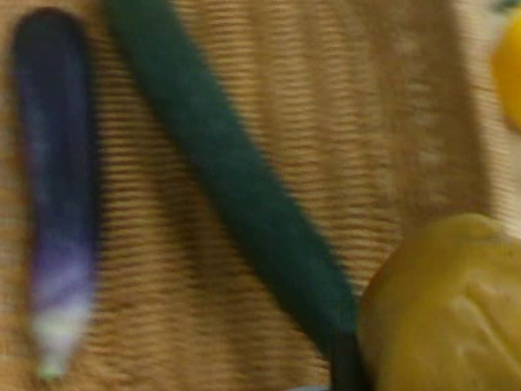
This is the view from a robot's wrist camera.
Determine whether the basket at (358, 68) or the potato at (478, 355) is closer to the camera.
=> the potato
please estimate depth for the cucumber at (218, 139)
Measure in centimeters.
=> 37.8 cm
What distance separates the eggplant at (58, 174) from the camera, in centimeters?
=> 40.8 cm
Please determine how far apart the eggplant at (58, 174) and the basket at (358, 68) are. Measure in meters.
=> 0.165 m
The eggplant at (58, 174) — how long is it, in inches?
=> 7.3 in
